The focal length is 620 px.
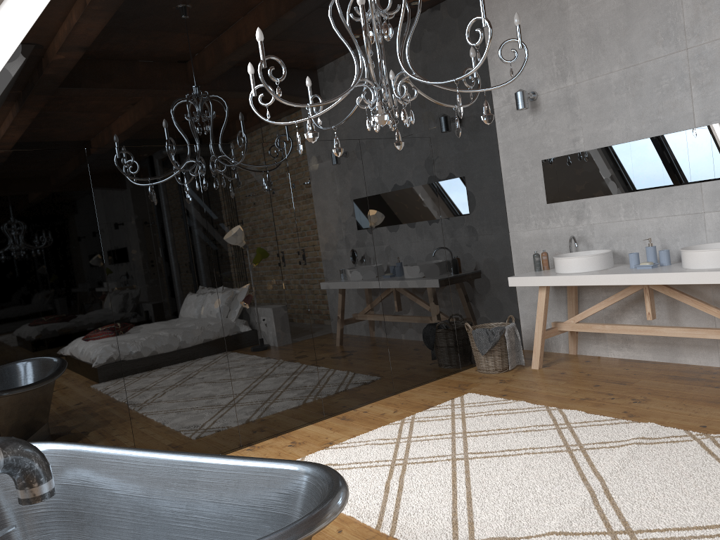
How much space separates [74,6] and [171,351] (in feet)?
6.83

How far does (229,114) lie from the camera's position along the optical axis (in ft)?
13.5

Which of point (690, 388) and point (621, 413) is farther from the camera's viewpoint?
point (690, 388)

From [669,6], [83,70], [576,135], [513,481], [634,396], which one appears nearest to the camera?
[513,481]

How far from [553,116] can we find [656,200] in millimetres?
1126

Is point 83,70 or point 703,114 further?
point 703,114

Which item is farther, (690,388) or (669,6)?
(669,6)

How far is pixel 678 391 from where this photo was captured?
402cm

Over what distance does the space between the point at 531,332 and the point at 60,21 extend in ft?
14.4

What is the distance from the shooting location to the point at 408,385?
4970mm

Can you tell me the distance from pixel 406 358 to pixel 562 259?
4.70 feet

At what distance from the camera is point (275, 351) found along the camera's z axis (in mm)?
4274

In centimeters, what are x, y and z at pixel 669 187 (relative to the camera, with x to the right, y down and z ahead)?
(224, -60, 452)

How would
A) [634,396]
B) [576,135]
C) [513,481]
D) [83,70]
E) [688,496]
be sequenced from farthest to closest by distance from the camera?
[576,135] → [634,396] → [83,70] → [513,481] → [688,496]

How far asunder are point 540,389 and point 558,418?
69 centimetres

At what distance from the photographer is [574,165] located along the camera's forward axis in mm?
5098

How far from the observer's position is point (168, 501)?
2375mm

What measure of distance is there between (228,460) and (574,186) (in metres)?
3.87

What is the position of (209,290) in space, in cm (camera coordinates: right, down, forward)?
(-97, 13, 400)

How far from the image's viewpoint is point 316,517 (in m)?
1.62

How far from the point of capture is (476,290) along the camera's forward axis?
5.46 m

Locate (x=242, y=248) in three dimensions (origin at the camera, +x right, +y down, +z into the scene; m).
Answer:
(-0.78, -0.14, 4.15)

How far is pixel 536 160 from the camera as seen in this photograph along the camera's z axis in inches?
212
